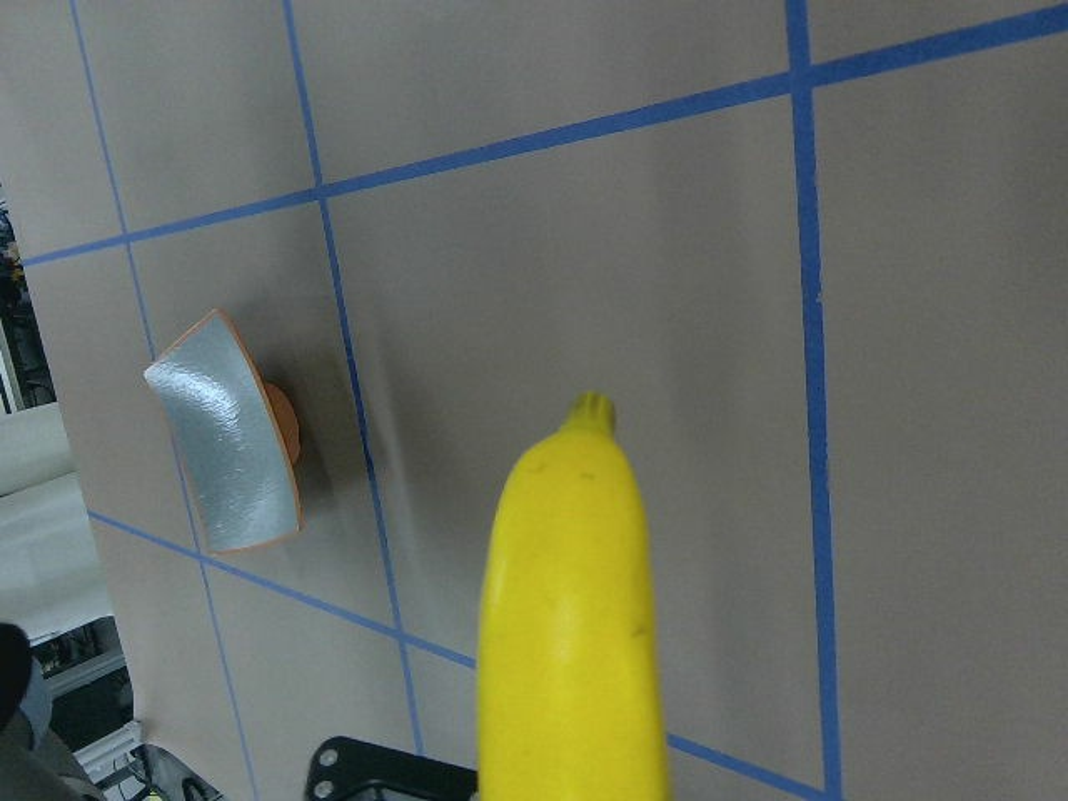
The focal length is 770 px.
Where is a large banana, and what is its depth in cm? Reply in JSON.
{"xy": [569, 693], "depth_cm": 13.7}
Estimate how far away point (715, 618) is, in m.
0.471
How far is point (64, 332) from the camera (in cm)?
110.2
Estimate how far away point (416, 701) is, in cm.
71.9
